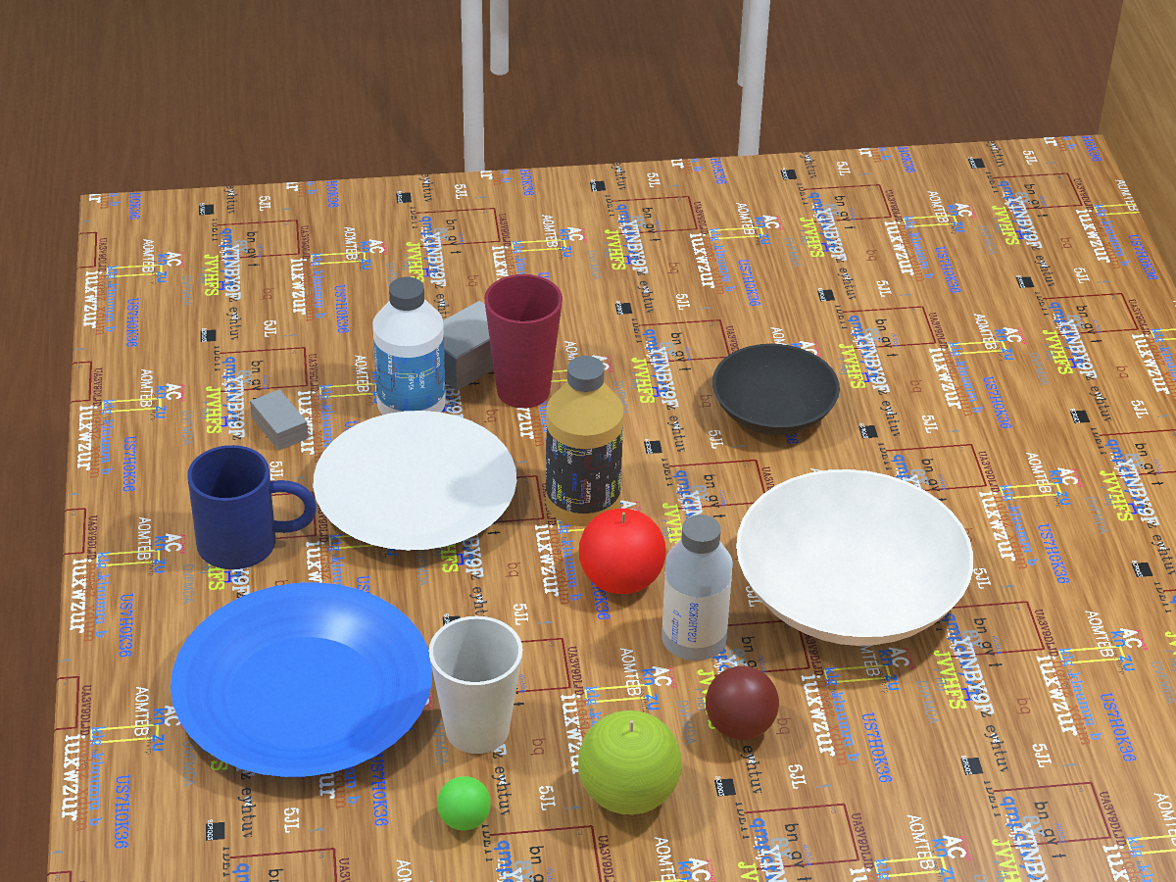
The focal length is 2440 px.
[request] Please tell me the depth of the plate located at 415,480 as seen from the camera.
[reply] Looks like 6.9 ft.
[request] The bowl located at 855,556 is how far from the camera?
[reply] It's about 6.7 ft away.
[request] Please verify whether the lens is less than 4 ft from the mug located at 239,507.
[reply] nope
